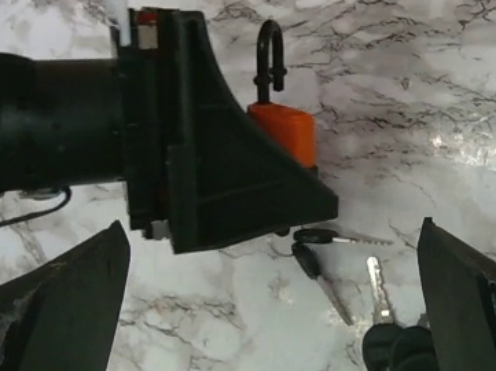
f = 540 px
**If I poke the silver key blade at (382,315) on its right side, will it slide toward the centre of the photo?**
yes

**If someone said the camera shows the silver key blade on the gripper's left, would you agree or disagree?**
disagree

